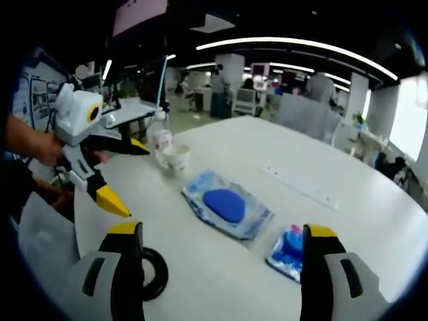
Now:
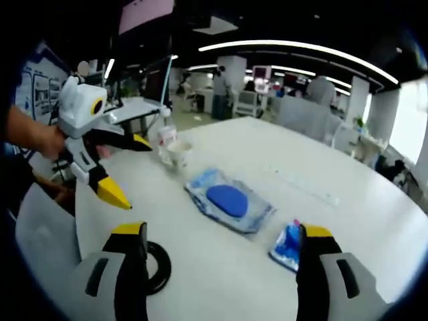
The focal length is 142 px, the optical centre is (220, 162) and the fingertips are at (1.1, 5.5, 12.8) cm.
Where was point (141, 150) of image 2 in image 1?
[138, 154]
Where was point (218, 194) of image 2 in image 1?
[215, 199]
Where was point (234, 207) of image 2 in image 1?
[231, 212]
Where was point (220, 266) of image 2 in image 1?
[216, 273]
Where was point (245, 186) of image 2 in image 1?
[242, 190]
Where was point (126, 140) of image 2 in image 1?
[123, 145]
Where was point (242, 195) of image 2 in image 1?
[240, 199]
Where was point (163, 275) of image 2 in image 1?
[160, 282]
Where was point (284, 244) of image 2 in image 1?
[281, 250]
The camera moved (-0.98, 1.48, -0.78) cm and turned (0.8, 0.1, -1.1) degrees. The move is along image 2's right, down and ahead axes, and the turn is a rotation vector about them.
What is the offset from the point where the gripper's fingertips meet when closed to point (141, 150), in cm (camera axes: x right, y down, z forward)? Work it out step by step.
In image 1: (138, 154)
Lens distortion: too large to triangulate
Depth by eye ≈ 24.8 cm
Right of the camera ≈ -15.5 cm
Down from the camera ≈ -2.5 cm
Offset = (right, down, depth) − fingertips = (-15.5, -2.5, 24.8) − (1.1, 5.5, 12.8) = (-16.6, -8.0, 12.0) cm
Would closing now pinch that exact spot? no
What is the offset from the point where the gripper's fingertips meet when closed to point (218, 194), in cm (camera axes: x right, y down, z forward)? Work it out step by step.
In image 1: (215, 199)
Lens distortion: small
Without the rotation = (215, 199) rotated by (-0.8, -0.1, 1.1) degrees = (214, 201)
Shift in y = 201 − 194 = 7 px, too small to triangulate
Depth by eye ≈ 33.0 cm
Right of the camera ≈ -0.5 cm
Down from the camera ≈ 7.6 cm
Offset = (right, down, depth) − fingertips = (-0.5, 7.6, 33.0) − (1.1, 5.5, 12.8) = (-1.6, 2.1, 20.2) cm
Would closing now pinch that exact spot? no
